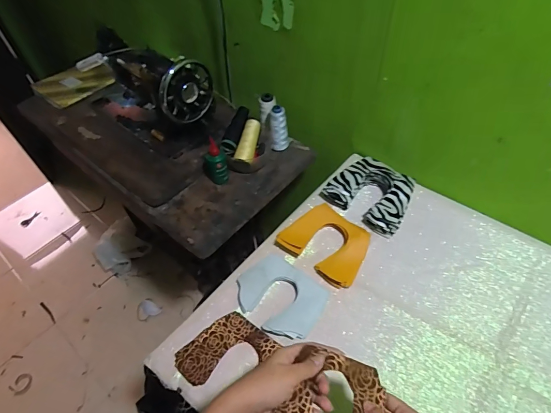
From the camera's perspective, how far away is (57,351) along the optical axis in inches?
54.20

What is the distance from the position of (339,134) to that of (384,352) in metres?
0.507

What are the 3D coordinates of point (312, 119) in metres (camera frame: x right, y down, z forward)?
(0.094, -0.220, 0.895)

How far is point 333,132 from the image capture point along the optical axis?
34.39 inches

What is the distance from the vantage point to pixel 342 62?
0.733 m

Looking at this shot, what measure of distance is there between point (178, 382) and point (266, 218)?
71.5 centimetres

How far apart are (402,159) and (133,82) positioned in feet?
2.516

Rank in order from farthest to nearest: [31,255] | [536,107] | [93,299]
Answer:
1. [31,255]
2. [93,299]
3. [536,107]

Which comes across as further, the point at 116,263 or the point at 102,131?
the point at 116,263

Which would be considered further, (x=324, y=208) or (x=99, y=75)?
(x=99, y=75)

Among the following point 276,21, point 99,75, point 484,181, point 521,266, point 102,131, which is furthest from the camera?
point 99,75

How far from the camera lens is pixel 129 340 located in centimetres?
138.7

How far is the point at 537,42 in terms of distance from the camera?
19.52 inches

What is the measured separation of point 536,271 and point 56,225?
6.545ft

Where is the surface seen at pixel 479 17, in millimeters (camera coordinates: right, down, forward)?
(299, -276, 520)

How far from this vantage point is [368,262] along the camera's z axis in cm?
66.3

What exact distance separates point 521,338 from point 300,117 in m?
0.665

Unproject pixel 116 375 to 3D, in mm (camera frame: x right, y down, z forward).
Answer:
(-587, 625, 1310)

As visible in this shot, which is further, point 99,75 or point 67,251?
point 67,251

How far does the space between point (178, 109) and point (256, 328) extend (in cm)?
50.0

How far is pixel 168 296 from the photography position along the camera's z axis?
4.820ft

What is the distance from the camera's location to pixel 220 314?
1.986ft

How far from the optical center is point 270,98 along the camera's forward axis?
84.1cm
